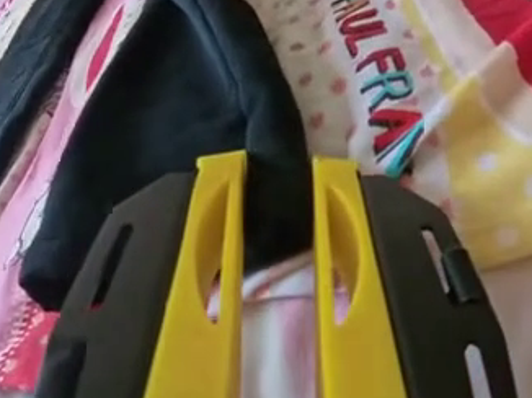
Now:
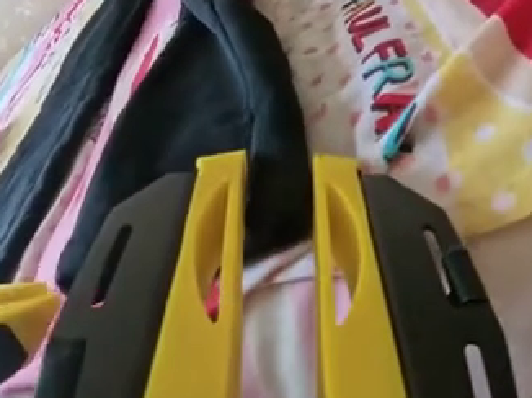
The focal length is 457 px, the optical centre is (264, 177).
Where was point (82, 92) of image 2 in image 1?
[38, 60]
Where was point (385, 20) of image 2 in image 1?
[381, 25]
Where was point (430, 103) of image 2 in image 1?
[434, 129]
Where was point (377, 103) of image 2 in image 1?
[375, 118]
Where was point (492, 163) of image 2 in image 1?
[494, 196]
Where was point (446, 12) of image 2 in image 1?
[448, 26]
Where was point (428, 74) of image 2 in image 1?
[430, 94]
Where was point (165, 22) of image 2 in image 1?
out of view
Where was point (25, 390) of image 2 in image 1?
out of view
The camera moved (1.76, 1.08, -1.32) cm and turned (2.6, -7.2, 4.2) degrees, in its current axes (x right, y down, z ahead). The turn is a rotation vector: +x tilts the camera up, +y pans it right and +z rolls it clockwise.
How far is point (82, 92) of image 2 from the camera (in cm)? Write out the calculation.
Same point in image 1: (38, 60)
Lens distortion: too large to triangulate
Estimated depth ~ 56.4 cm
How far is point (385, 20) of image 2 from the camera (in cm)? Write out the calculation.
Same point in image 1: (381, 25)
Lens distortion: too large to triangulate
Estimated depth ~ 22.9 cm
